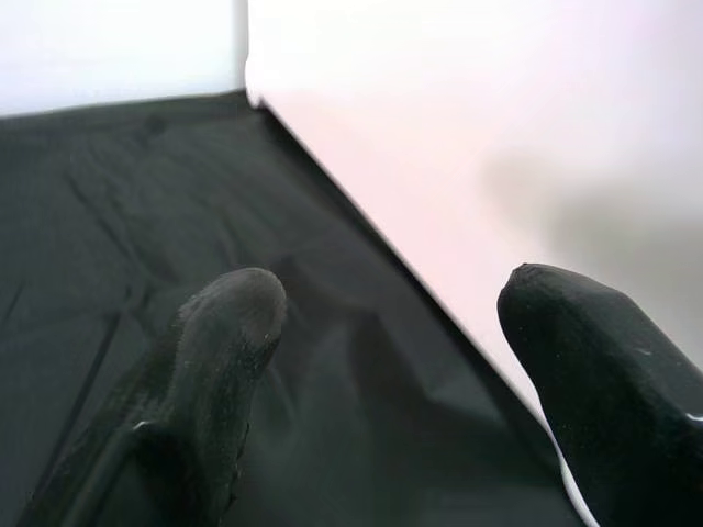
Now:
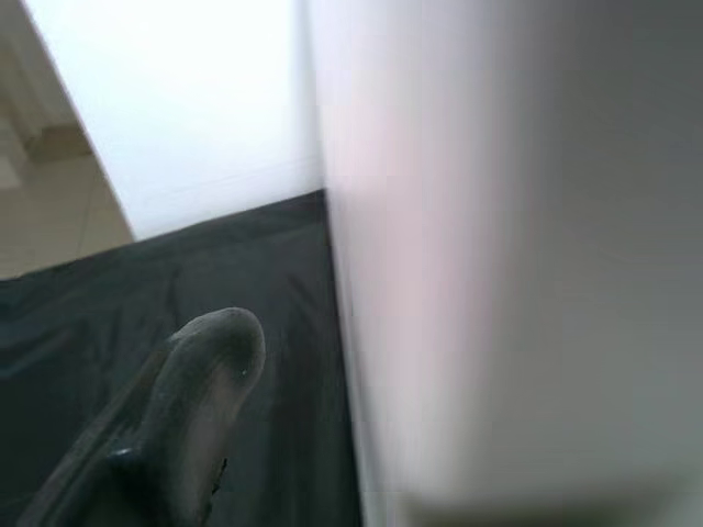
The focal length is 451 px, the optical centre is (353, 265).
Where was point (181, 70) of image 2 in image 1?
out of view
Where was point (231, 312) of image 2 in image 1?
on the gripper
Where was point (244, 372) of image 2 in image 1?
on the gripper
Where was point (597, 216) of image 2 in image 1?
out of view
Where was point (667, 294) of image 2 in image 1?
out of view
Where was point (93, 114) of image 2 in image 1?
out of view
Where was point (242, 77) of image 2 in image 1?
out of view
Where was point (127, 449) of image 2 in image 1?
on the gripper
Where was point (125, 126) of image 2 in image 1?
out of view
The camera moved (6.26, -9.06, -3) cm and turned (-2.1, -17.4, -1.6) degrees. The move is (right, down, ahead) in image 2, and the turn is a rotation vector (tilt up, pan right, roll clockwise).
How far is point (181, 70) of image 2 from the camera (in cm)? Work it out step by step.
In image 1: out of view, so can't triangulate
Depth by eye ≈ 45.4 cm
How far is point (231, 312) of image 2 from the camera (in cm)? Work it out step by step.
In image 1: it moves with the camera, so can't triangulate
Depth by eye ≈ 9.7 cm
